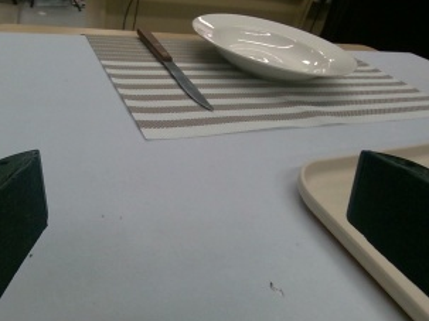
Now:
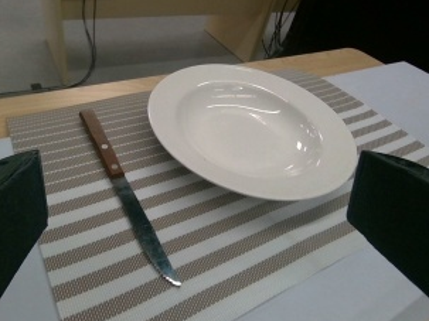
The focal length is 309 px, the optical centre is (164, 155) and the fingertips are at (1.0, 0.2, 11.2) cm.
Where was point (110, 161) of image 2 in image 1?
[161, 50]
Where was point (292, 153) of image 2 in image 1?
[301, 65]
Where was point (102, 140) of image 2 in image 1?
[155, 42]
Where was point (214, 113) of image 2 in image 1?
[242, 45]
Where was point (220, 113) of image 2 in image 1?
[246, 46]
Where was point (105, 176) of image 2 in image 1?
[157, 61]
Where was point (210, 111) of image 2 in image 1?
[240, 42]
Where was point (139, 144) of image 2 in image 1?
[182, 53]
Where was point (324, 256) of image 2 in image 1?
[328, 120]
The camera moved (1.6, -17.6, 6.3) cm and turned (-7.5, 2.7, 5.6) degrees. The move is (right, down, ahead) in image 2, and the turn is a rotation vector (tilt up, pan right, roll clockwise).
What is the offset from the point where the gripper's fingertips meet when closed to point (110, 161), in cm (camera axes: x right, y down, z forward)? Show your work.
In image 1: (161, 50)
Lens distortion: small
Without the rotation = (161, 50) rotated by (7.5, -2.7, -5.6) degrees = (133, 4)
Disparity in y = 4 - 161 = -157 px
Pixels from centre = 4 - 155 = -151 px
Depth = (focal length × move down - pixels from centre × move ahead) / disparity = (309 × (-17.6) - (-151) × 6.3) / (-157) = (-5438.4 - (-951.3)) / (-157) = -4487.1 / (-157) = 28.6 cm
Right of the camera = (x - centre x) × depth / focal length = (110 - 164) × 28.6 / 309 = -5.0 cm
Down from the camera = (y - centre y) × depth / focal length = (161 - 155) × 28.6 / 309 = 0.6 cm
From the fingertips = (right, down, depth) - fingertips = (-5.0, 0.6, 28.6) - (1.0, 0.2, 11.2) = (-6.0, 0.4, 17.4) cm
Between the fingers? no
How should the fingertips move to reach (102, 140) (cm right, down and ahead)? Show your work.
In image 1: (155, 42)
Lens distortion: small
Without the rotation = (155, 42) rotated by (7.5, -2.7, -5.6) degrees = (126, -5)
Disparity in y = -5 - 140 = -145 px
Pixels from centre = -5 - 155 = -160 px
Depth = (focal length × move down - pixels from centre × move ahead) / disparity = (309 × (-17.6) - (-160) × 6.3) / (-145) = (-5438.4 - (-1008)) / (-145) = -4430.4 / (-145) = 30.6 cm
Right of the camera = (x - centre x) × depth / focal length = (102 - 164) × 30.6 / 309 = -6.1 cm
Down from the camera = (y - centre y) × depth / focal length = (140 - 155) × 30.6 / 309 = -1.5 cm
From the fingertips = (right, down, depth) - fingertips = (-6.1, -1.5, 30.6) - (1.0, 0.2, 11.2) = (-7.1, -1.7, 19.4) cm
Between the fingers? no
